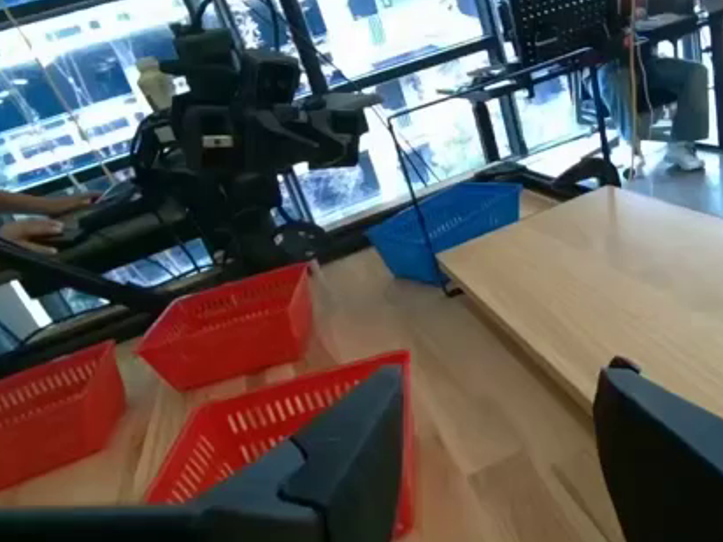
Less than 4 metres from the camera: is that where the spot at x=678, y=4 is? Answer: Yes.
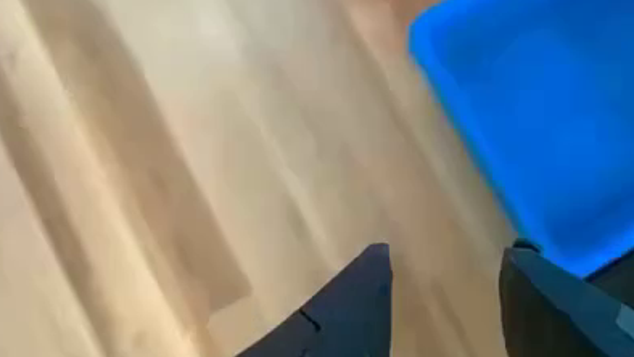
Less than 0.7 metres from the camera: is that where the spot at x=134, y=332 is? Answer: Yes.
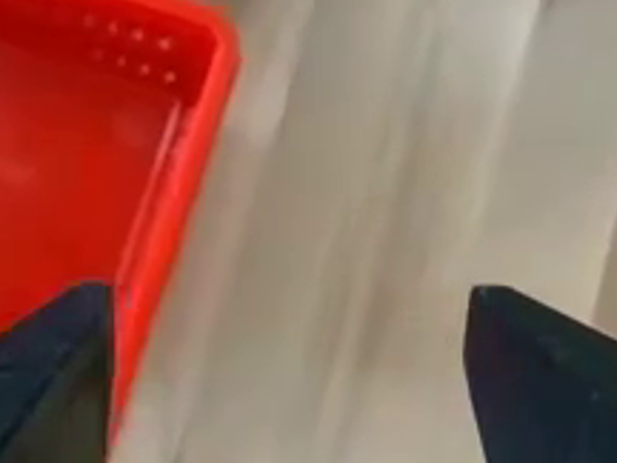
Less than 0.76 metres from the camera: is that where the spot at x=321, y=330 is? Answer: Yes.
